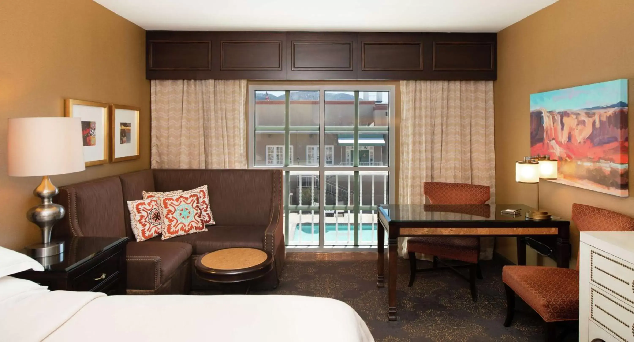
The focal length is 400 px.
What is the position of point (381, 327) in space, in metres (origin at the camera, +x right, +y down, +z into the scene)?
(0.46, 1.11, 2.81)

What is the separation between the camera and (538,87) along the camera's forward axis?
3553mm

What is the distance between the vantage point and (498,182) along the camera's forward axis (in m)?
4.35

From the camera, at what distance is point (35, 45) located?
106 inches

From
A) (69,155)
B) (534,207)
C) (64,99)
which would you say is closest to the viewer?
(69,155)

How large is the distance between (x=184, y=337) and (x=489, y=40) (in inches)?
167

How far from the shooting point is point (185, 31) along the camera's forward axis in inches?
169

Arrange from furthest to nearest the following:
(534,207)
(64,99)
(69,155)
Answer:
(534,207), (64,99), (69,155)

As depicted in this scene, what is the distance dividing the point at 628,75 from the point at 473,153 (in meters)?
1.87

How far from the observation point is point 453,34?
4.30 metres

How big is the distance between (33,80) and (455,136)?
385 centimetres

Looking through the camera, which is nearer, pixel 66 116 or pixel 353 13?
pixel 66 116

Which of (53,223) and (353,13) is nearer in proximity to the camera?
(53,223)

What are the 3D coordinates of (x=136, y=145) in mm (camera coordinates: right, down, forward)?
(-1882, -263, 4125)

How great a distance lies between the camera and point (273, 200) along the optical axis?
403cm

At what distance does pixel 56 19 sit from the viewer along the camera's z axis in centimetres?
288

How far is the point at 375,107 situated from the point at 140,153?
2.66 metres

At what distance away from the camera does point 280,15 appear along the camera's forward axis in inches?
146

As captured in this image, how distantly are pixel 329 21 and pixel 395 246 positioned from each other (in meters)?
2.31

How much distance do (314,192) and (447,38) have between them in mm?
2256

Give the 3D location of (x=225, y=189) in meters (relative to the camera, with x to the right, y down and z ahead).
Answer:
(-0.94, 0.19, 4.07)

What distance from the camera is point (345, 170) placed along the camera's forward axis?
4.63m

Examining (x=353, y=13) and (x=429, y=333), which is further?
(x=353, y=13)
